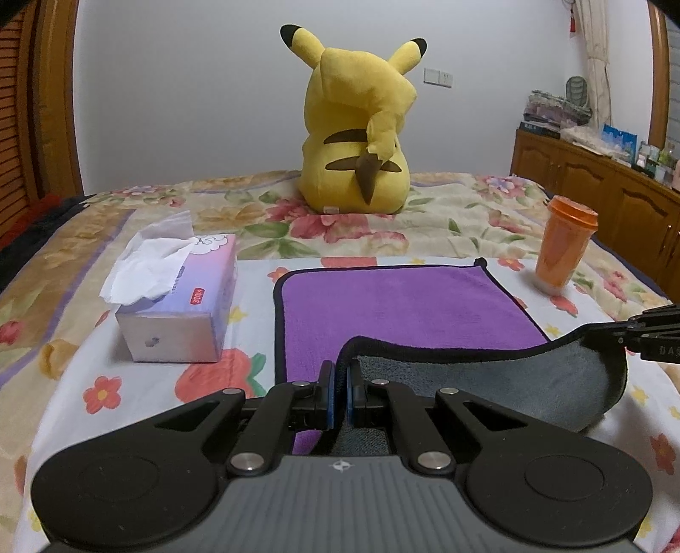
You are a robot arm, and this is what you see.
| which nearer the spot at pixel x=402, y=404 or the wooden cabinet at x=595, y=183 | The spot at pixel x=402, y=404. |
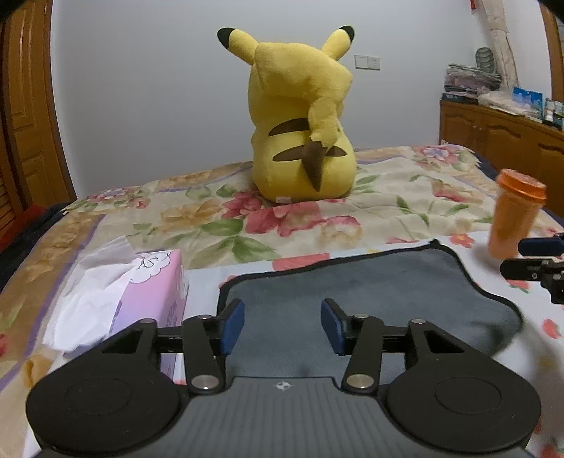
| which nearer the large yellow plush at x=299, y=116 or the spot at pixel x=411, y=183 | The large yellow plush at x=299, y=116. |
